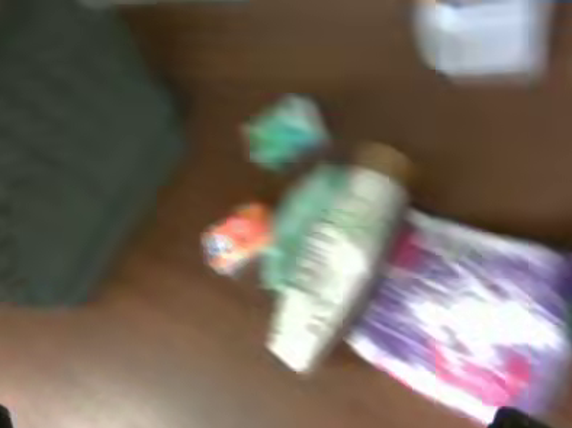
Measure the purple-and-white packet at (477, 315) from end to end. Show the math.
True size ≈ 12.3 cm
Edge pixels: (437, 399), (516, 239)
Size in pixels = √((516 - 437)² + (399 - 239)²) = 178 px
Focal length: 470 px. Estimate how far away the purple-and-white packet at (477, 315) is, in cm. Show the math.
Depth = focal length × true size / size in pixels = 470 × 12.3 / 178 = 32.5 cm
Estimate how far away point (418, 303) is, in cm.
33.8
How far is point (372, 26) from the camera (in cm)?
55.0
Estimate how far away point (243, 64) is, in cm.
66.0
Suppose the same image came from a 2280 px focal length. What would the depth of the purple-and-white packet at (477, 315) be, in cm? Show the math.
Depth = focal length × true size / size in pixels = 2280 × 12.3 / 178 = 157.6 cm
